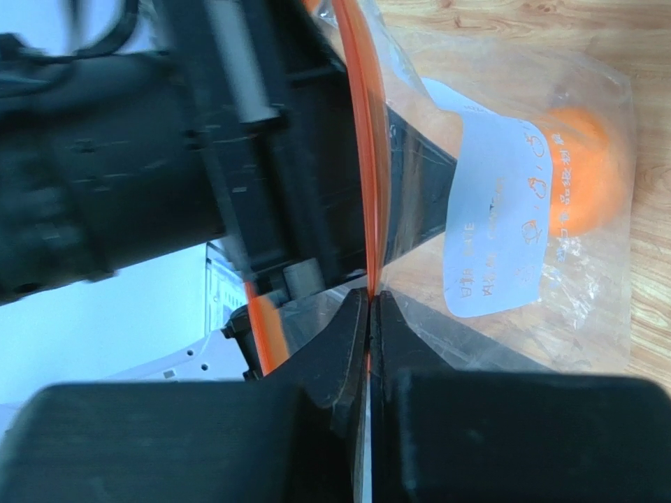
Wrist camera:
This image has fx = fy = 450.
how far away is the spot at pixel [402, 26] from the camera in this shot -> 411 millimeters
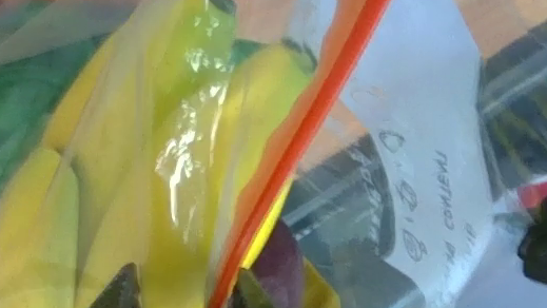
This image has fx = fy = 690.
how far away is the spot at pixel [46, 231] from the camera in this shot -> 160 millimeters
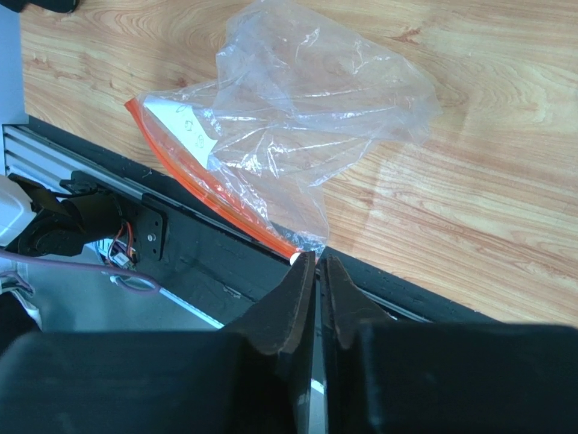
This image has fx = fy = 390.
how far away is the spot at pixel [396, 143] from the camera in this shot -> 334 millimeters
